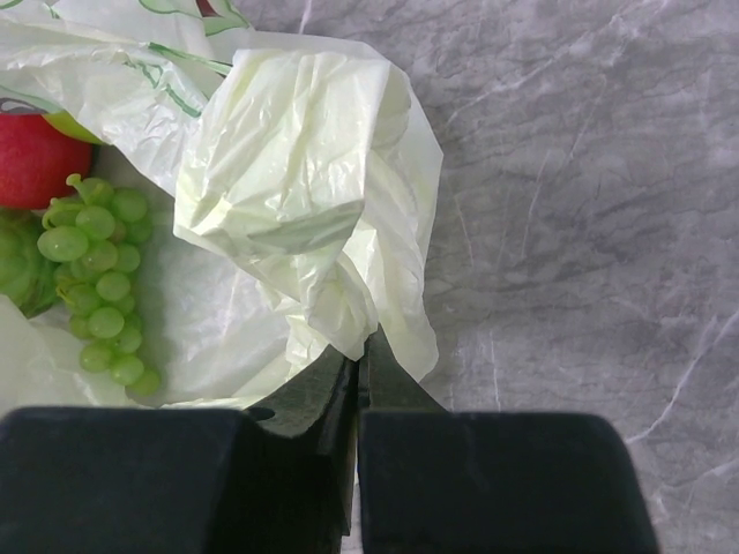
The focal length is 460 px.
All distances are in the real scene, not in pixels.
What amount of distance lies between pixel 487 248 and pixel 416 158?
55 millimetres

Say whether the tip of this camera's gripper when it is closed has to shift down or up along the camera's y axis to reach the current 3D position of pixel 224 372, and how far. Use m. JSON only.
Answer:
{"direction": "down", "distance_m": 0.042}

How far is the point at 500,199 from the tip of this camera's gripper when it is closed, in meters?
0.102

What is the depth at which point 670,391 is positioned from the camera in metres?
0.195

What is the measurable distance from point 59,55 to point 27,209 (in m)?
0.169

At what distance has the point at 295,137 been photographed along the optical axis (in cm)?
11.4

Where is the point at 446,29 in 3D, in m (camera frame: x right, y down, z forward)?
(0.031, -0.115, 0.210)

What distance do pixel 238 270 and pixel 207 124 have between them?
0.162 meters

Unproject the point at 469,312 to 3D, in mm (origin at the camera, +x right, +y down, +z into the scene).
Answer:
(44, 18, 222)

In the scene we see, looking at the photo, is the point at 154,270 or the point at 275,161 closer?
the point at 275,161

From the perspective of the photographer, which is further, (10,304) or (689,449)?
(10,304)

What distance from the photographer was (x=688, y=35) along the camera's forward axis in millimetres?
177

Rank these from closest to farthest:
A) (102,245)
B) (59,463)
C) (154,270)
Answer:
(59,463)
(102,245)
(154,270)

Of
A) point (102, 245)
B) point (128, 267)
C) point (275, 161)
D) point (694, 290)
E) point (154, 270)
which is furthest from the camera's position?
point (154, 270)

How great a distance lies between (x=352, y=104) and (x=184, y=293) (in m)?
0.214

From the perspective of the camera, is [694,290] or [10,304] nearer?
[694,290]

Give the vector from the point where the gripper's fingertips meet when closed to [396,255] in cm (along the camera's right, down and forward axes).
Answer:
(1.2, -2.5, 1.0)

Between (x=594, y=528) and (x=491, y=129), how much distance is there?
0.662 ft

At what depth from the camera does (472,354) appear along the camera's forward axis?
0.736ft

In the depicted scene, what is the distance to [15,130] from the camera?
243mm

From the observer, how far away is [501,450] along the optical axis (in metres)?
0.032

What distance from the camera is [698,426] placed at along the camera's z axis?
7.58 inches

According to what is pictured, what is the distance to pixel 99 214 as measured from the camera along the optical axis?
246 millimetres

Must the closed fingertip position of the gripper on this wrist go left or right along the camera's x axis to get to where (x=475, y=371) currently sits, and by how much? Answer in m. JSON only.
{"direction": "right", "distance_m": 0.053}

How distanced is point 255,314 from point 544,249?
164 millimetres

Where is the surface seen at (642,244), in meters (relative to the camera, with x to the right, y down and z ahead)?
(0.113, -0.013, 0.192)

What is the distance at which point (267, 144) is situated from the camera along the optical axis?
11.5 cm
